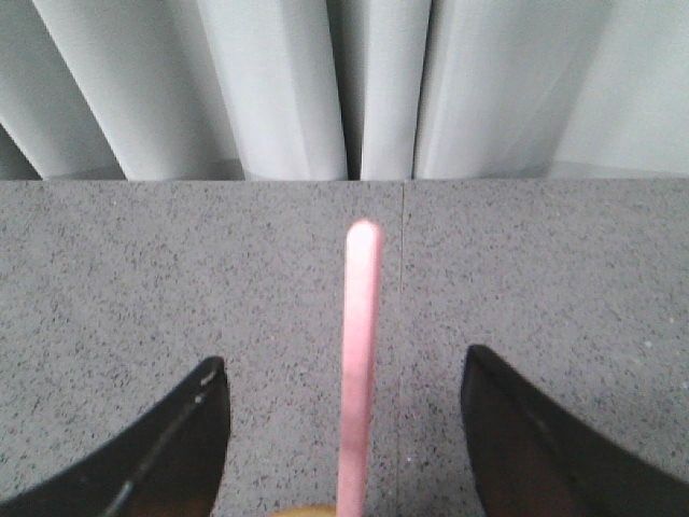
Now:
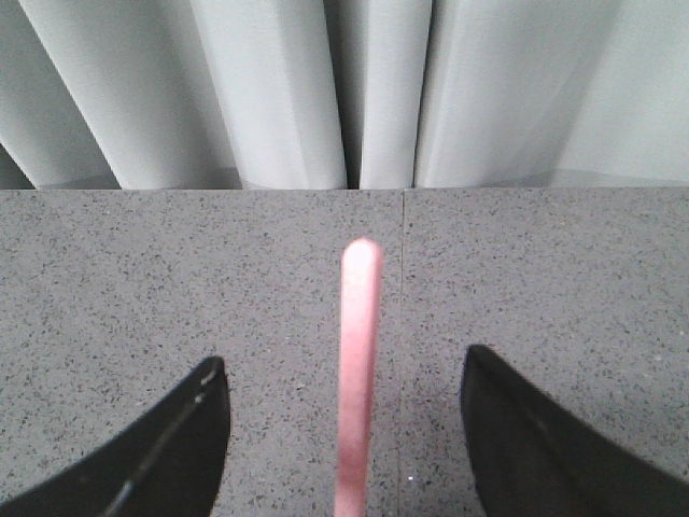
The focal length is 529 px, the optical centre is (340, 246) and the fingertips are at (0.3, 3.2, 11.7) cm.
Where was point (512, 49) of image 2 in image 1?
[510, 41]
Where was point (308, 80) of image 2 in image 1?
[310, 73]
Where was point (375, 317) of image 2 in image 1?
[376, 301]
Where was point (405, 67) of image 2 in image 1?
[405, 60]
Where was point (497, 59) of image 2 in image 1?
[495, 52]
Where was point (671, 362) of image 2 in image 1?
[660, 348]
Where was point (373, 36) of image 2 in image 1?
[373, 29]
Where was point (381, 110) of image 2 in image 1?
[381, 102]
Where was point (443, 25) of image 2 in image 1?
[442, 18]
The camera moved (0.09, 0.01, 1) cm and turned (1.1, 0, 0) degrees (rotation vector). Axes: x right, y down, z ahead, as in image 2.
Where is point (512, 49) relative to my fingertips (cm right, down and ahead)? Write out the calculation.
Same point in image 1: (510, 41)
Lens distortion: small
Without the rotation = (510, 41) rotated by (-1.1, 0, 0) degrees = (509, 53)
Disparity in y = 53 − 49 = 4 px, too small to triangulate
Estimated depth ≈ 31.8 cm
Right of the camera ≈ 10.2 cm
Down from the camera ≈ -11.7 cm
Offset = (right, down, depth) − fingertips = (10.2, -11.7, 31.8) − (0.3, 3.2, 11.7) = (9.9, -14.9, 20.1) cm
Would the fingertips close on that exact spot? no
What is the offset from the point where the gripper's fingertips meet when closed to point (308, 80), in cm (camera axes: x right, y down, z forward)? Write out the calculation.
Same point in image 1: (310, 73)
Lens distortion: small
Without the rotation = (310, 73) rotated by (-1.1, 0, 0) degrees = (310, 84)
Disparity in y = 84 − 80 = 4 px, too small to triangulate
Estimated depth ≈ 34.1 cm
Right of the camera = (x − centre x) × depth ÷ focal length = (308 − 340) × 34.1 ÷ 529 = -2.1 cm
Down from the camera = (y − centre y) × depth ÷ focal length = (80 − 246) × 34.1 ÷ 529 = -10.7 cm
Offset = (right, down, depth) − fingertips = (-2.1, -10.7, 34.1) − (0.3, 3.2, 11.7) = (-2.4, -13.9, 22.4) cm
Would the fingertips close on that exact spot? no
